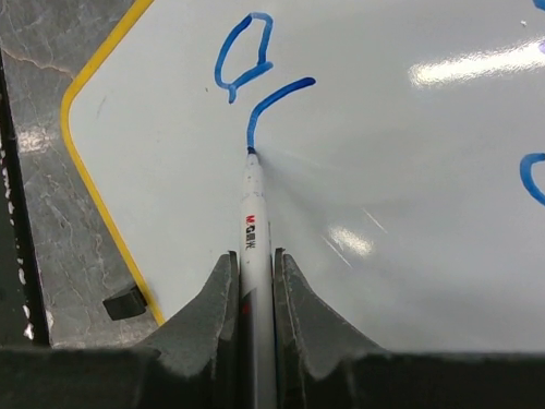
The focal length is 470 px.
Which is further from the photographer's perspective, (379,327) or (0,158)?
(0,158)

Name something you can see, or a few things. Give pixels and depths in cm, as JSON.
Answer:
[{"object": "stroke", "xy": [273, 98], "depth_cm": 17.2}, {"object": "white marker", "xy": [253, 231], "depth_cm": 14.8}]

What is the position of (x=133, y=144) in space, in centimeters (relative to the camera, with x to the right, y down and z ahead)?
(-6.4, -2.8, 21.6)

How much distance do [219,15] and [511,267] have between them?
13.2 centimetres

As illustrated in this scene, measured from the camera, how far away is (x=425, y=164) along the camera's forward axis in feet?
0.494

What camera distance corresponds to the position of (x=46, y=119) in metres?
0.280

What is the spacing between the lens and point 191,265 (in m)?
0.221

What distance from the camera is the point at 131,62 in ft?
0.671

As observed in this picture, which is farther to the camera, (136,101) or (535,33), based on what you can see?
(136,101)

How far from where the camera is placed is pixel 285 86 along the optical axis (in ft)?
0.552

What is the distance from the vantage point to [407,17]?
0.462 feet

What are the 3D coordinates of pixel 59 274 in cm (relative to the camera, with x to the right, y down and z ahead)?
(-12.6, 4.1, 27.6)

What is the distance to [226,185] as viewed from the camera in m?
0.195

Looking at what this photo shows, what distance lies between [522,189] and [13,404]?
0.141m

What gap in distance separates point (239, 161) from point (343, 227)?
4.9cm

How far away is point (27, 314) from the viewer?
0.274 m

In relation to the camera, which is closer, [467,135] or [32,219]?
[467,135]

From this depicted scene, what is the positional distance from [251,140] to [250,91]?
1.9 centimetres
